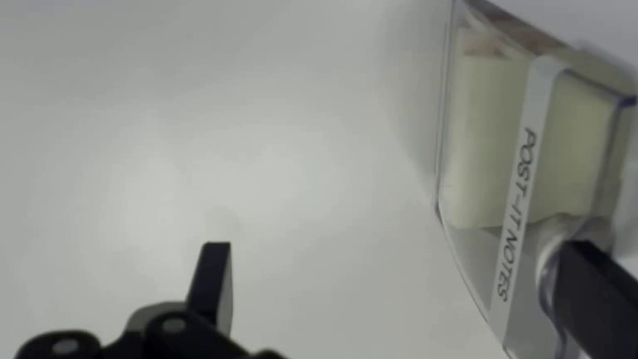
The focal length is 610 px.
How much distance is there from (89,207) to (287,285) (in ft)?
0.359

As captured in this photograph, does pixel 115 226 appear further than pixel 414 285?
No

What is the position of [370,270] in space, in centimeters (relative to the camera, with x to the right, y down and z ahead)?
(2.7, 4.9, 32.6)

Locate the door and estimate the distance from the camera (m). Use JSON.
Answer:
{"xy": [519, 202], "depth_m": 0.191}

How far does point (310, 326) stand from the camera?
1.121ft

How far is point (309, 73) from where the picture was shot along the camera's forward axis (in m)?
0.265

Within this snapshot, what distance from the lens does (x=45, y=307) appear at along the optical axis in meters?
0.311

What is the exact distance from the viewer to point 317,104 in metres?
0.273

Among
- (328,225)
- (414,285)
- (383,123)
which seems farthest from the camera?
(414,285)

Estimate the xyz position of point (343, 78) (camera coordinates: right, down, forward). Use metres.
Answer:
(0.010, -0.045, 0.269)

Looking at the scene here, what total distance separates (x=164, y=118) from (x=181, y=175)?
0.097ft

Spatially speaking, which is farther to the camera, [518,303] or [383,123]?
[383,123]

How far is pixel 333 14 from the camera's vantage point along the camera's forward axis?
0.254 meters

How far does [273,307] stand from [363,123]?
0.117 m

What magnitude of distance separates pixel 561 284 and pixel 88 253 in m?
0.224

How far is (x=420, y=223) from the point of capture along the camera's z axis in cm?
31.5

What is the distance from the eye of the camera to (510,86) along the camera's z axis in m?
0.204

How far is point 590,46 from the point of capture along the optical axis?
0.168 meters
